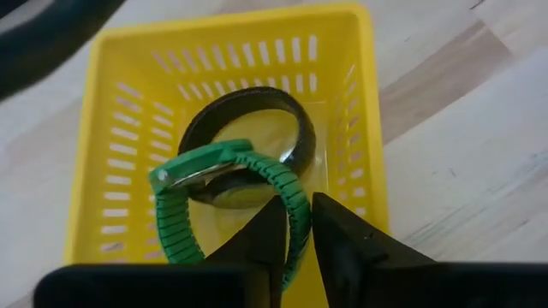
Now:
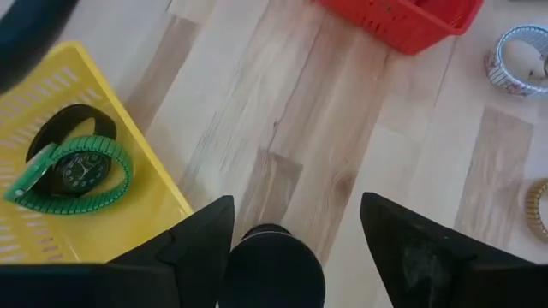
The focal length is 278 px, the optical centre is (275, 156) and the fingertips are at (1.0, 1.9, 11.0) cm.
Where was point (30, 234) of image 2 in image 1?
[141, 238]
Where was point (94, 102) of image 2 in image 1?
[305, 92]
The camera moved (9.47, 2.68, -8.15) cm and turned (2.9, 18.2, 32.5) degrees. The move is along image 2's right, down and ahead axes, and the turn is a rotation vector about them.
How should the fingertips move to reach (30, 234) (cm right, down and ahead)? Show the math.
Same point in image 1: (141, 238)
Lens distortion: small
Corrected for the turn = (141, 238) rotated by (-2.9, -18.2, -32.5) degrees = (101, 373)
Parallax in y = 373 - 234 = 139 px
Pixels from centre = 373 - 156 = 217 px
Depth = (focal length × move down - pixels from centre × move ahead) / parallax = (278 × 2.68 - 217 × (-8.15)) / 139 = (745.04 - (-1768.55)) / 139 = 2513.59 / 139 = 18.1 cm
Right of the camera ≈ -16.2 cm
Down from the camera ≈ 5.2 cm
From the fingertips = (right, down, depth) - fingertips = (-16.2, 5.2, 18.1) - (1.0, 1.9, 11.0) = (-17.2, 3.3, 7.1) cm
Between the fingers? no
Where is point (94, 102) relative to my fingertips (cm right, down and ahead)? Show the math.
Same point in image 1: (305, 92)
Lens distortion: small
Corrected for the turn = (305, 92) rotated by (-2.9, -18.2, -32.5) degrees = (184, 123)
Parallax in x = 184 - 94 = 90 px
Pixels from centre = 184 - 275 = -91 px
Depth = (focal length × move right - pixels from centre × move ahead) / parallax = (278 × 9.47 - (-91) × (-8.15)) / 90 = (2632.66 - 741.65) / 90 = 1891.01 / 90 = 21.0 cm
Right of the camera ≈ -13.8 cm
Down from the camera ≈ -4.2 cm
From the fingertips = (right, down, depth) - fingertips = (-13.8, -4.2, 21.0) - (1.0, 1.9, 11.0) = (-14.8, -6.1, 10.0) cm
Between the fingers? no
